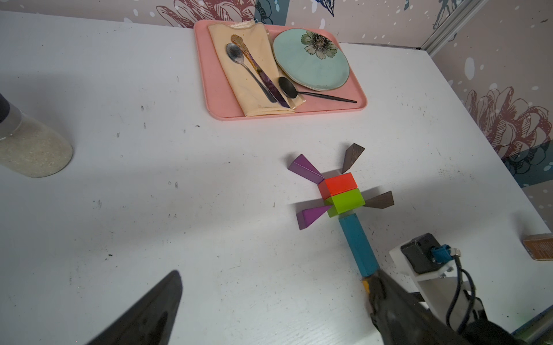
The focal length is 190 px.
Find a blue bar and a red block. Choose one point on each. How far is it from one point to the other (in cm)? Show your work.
Blue bar: at (365, 259), depth ≈ 31.7 cm
Red block: at (337, 185), depth ≈ 34.3 cm
Difference in the image plane ≈ 11.8 cm
Depth difference = 34.3 - 31.7 = 2.6 cm
Straight-line distance = √(difference in the image plane² + depth difference²) = √(11.8² + 2.6²) = 12.1 cm
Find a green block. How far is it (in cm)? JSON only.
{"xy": [348, 200], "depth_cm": 33.6}
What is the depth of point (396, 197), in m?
0.400
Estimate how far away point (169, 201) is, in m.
0.293
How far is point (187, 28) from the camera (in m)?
0.468
